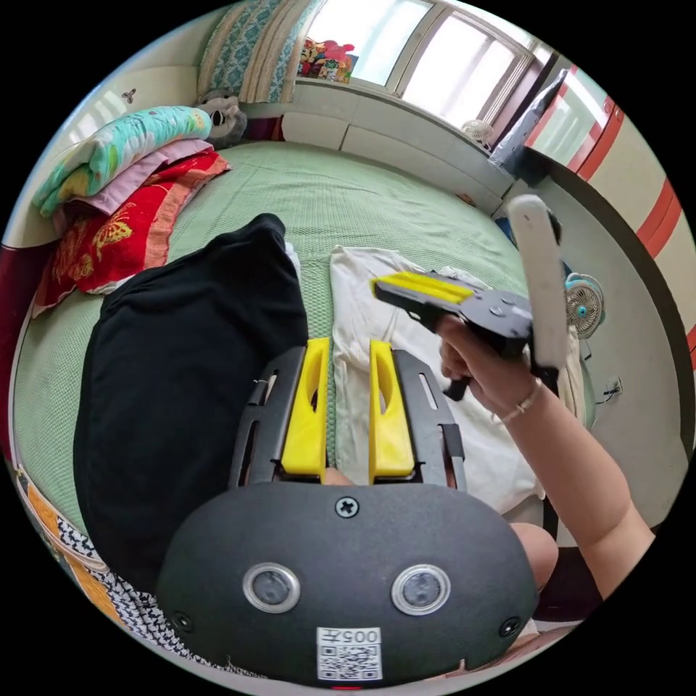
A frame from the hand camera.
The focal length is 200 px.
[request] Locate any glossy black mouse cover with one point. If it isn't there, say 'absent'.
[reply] absent
[request] Give me the depth of the bed cover at (348, 188). If it isn't there, say 'absent'.
[reply] 664 mm
[request] How far is point (270, 251) located from point (467, 433)?
[reply] 442 mm
